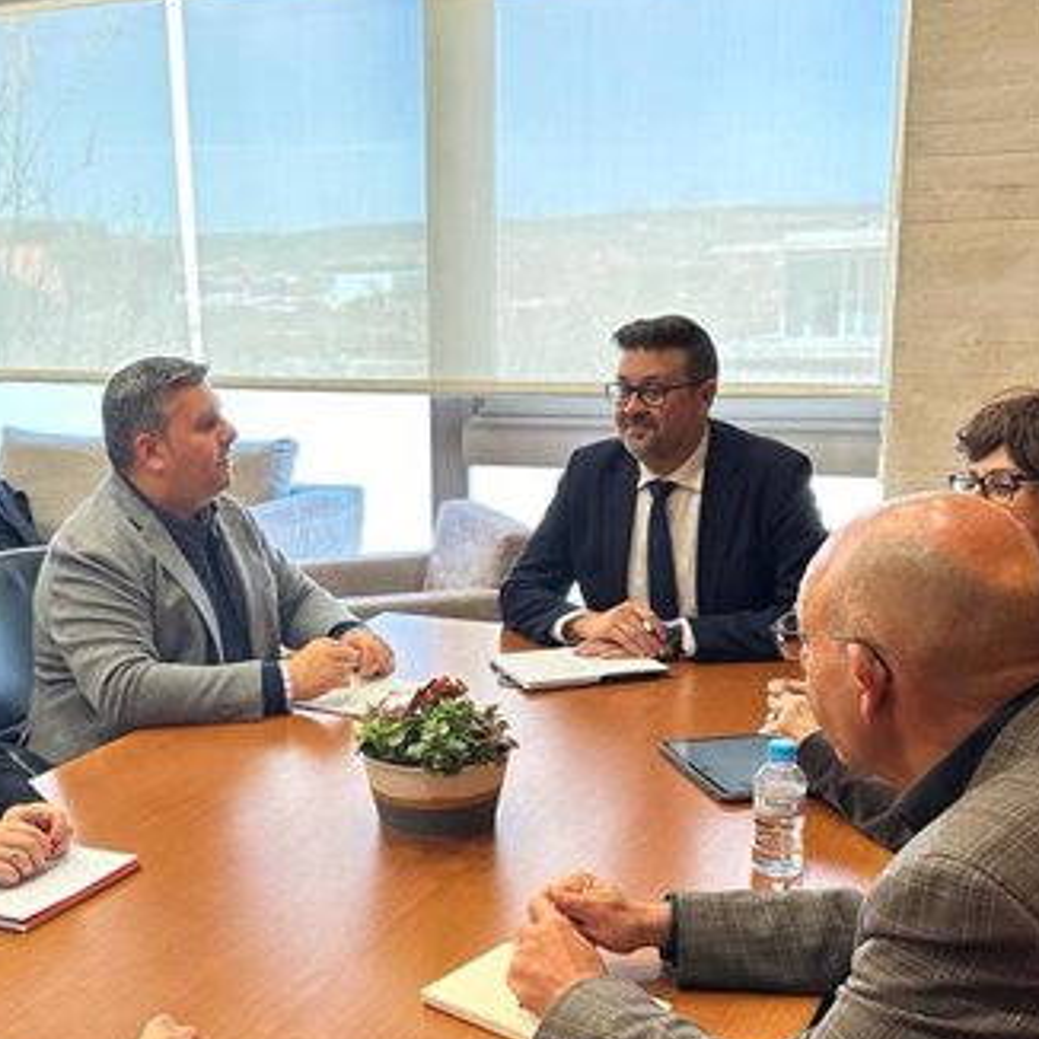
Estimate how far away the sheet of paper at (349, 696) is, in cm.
243.8
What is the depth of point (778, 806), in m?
1.69
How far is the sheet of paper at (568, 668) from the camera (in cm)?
254.7
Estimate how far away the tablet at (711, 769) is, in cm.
204.8
